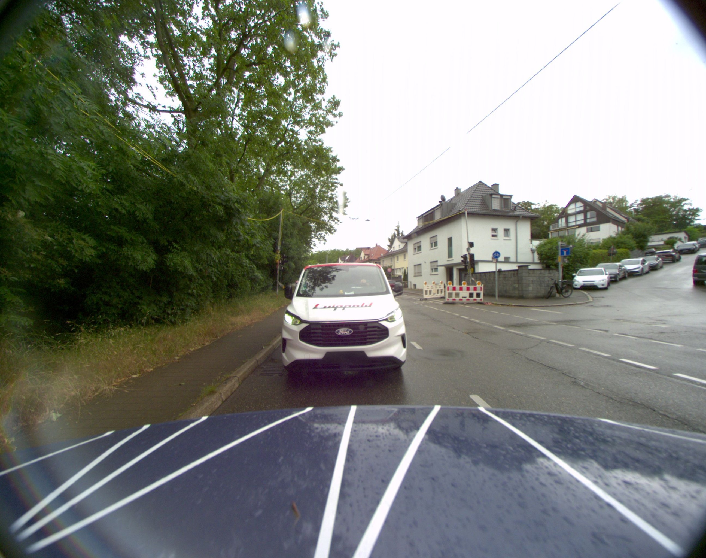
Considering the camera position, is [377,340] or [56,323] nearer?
[377,340]

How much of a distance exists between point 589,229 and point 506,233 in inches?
1758

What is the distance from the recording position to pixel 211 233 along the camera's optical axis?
5.79 m

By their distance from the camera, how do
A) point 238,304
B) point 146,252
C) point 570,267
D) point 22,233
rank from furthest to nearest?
1. point 570,267
2. point 238,304
3. point 146,252
4. point 22,233

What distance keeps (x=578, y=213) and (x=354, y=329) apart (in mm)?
69472

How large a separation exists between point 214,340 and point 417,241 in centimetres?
3036

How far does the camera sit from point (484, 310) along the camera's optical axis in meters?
12.1

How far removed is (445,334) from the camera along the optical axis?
7404 millimetres

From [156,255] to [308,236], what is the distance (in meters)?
24.4

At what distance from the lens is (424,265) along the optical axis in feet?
102

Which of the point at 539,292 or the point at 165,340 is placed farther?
the point at 539,292

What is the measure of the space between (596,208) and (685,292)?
46878mm

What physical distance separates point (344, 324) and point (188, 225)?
6455 mm

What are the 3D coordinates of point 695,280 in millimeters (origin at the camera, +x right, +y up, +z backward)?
(21745, 81, -15799)

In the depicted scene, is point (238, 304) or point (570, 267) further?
point (570, 267)

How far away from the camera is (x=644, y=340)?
6021mm

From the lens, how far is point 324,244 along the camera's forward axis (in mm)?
30254

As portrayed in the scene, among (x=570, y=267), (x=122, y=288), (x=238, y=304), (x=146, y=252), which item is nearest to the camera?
(x=146, y=252)

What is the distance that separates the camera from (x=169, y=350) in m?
4.59

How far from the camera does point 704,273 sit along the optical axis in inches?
612

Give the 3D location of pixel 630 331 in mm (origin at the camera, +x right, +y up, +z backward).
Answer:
(7661, -1385, -6865)

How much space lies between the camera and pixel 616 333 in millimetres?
6648

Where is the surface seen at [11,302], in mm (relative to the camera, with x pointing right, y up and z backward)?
(-4812, -285, -3476)
